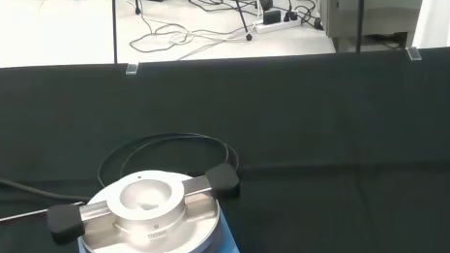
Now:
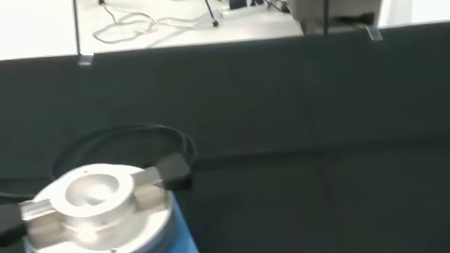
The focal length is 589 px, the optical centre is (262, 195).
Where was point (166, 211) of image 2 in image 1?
[214, 219]
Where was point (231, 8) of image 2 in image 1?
[265, 22]
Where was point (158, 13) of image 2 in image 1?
[193, 24]
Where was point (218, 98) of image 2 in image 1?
[260, 111]
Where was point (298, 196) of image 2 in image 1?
[338, 210]
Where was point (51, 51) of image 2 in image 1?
[88, 58]
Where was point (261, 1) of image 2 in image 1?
[295, 17]
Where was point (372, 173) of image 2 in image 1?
[411, 192]
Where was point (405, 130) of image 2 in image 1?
[444, 151]
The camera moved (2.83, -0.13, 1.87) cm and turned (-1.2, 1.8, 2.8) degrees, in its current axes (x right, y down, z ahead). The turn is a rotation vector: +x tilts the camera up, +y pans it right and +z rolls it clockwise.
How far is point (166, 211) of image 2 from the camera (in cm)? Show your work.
In image 1: (214, 219)
Lens distortion: small
With the camera's turn undone = (214, 219) rotated by (1.2, -1.8, -2.8) degrees = (196, 209)
Parallax in x = 196 - 166 = 30 px
Pixels from centre = 196 - 262 = -66 px
Depth = (focal length × move right - pixels from centre × move ahead) / parallax = (589 × 2.83 - (-66) × 1.87) / 30 = (1666.87 - (-123.42)) / 30 = 1790.29 / 30 = 59.7 cm
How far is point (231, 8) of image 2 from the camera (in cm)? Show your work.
In image 1: (265, 22)
Lens distortion: small
With the camera's turn undone = (265, 22) rotated by (1.2, -1.8, -2.8) degrees = (238, 9)
Parallax in x = 238 - 231 = 7 px, too small to triangulate
Estimated depth ≈ 281.2 cm
